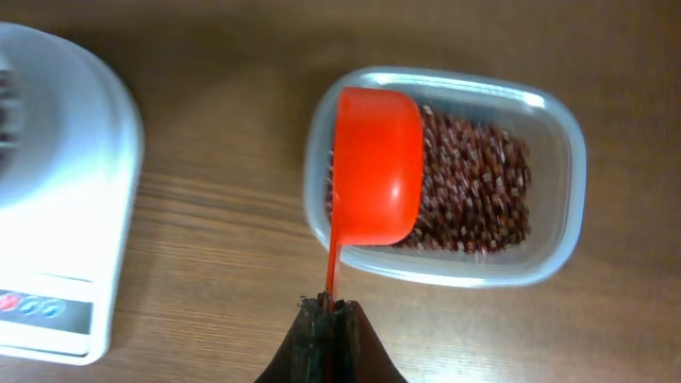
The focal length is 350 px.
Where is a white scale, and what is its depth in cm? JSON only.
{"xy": [71, 126], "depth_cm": 22.1}
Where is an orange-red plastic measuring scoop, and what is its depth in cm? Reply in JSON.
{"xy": [379, 131], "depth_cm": 10.4}
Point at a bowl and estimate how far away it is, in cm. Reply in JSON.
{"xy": [504, 104], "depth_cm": 21.1}
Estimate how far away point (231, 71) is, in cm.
26.9
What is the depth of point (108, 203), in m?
0.234
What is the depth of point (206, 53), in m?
0.268
